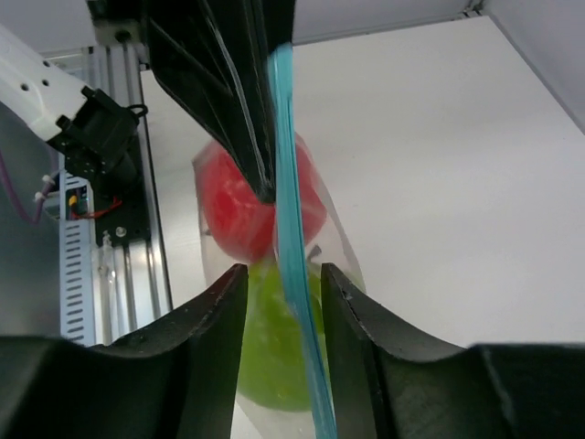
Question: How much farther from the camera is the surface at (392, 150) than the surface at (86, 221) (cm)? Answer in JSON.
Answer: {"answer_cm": 8.3}

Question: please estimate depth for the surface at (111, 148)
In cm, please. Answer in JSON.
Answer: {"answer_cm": 40.8}

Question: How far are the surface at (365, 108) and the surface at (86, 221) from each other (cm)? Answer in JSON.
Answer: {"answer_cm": 46.6}

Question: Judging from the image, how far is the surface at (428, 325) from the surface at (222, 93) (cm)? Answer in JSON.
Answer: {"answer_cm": 41.3}

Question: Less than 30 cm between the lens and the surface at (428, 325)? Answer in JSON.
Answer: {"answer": false}

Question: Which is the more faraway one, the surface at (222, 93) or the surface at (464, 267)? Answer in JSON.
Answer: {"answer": "surface at (464, 267)"}

